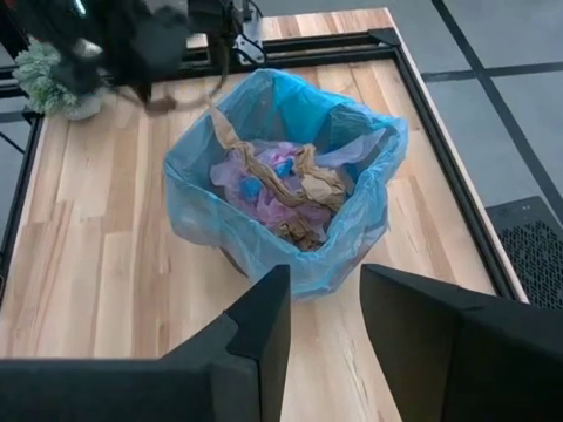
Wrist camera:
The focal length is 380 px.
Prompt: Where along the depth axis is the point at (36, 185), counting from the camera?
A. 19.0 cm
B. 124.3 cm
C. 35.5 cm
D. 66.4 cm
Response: D

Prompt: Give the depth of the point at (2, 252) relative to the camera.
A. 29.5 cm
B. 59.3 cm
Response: B

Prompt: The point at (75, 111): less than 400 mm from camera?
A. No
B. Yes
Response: A

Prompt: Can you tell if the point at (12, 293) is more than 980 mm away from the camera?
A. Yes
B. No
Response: B

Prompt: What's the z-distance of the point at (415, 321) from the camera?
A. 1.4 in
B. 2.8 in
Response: B

